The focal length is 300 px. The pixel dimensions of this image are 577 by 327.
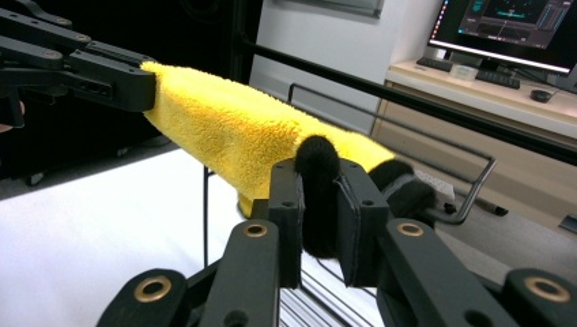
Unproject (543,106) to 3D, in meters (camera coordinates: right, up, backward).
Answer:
(0.896, 0.197, -1.028)

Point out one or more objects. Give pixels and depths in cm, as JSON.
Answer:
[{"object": "towel", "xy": [232, 128], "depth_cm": 14.2}]

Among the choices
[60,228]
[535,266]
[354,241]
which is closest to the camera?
[354,241]

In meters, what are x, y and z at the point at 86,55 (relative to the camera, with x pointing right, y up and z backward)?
(-0.105, 0.056, -0.152)

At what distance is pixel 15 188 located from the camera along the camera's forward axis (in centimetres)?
135.3

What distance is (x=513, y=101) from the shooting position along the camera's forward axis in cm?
106.7

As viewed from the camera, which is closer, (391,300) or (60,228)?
(391,300)

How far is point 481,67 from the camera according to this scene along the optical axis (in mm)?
1512

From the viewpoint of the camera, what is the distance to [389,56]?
1294 mm

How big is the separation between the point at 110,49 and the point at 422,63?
1.51 m

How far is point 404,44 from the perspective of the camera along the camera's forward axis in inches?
52.87

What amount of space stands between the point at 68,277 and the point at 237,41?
1.36 meters

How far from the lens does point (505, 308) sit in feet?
0.18

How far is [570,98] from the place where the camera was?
1.20 meters

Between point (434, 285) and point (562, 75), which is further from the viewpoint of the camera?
point (562, 75)

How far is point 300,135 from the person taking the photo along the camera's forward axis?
11.8 cm

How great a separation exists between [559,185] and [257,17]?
147.6 cm

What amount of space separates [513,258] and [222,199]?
1554mm
